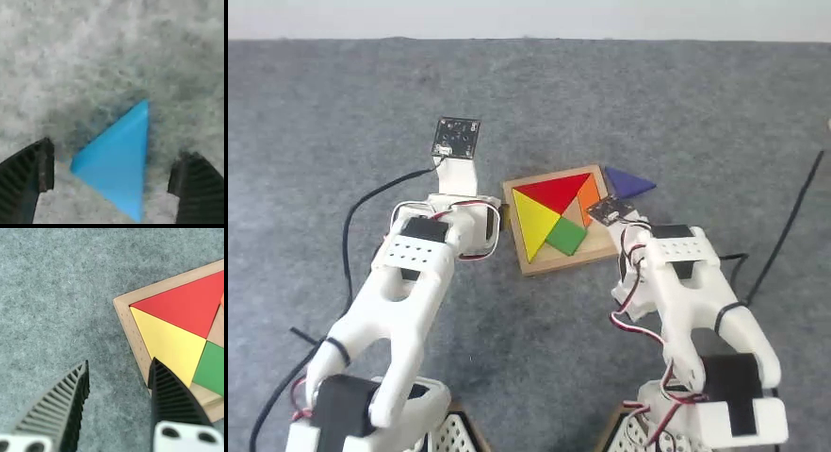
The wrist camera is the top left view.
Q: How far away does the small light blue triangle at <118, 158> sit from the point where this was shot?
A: 5 inches
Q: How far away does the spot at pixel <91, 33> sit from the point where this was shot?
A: 4 inches
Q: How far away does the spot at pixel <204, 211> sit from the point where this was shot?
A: 4 inches
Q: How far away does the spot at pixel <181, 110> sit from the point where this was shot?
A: 5 inches
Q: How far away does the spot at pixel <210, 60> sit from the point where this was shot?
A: 4 inches
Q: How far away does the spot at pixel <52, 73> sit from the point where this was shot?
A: 4 inches
